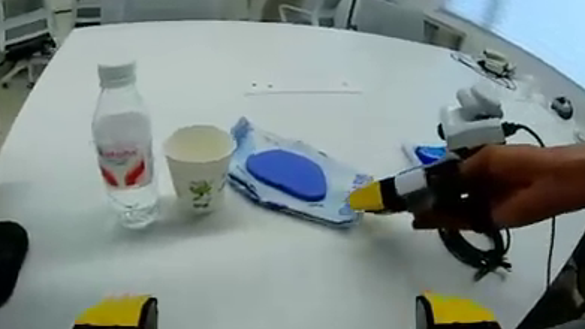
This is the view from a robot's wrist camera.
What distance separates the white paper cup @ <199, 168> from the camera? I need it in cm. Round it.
29 cm
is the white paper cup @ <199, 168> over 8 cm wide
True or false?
false
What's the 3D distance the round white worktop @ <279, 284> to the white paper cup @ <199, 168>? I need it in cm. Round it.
13 cm
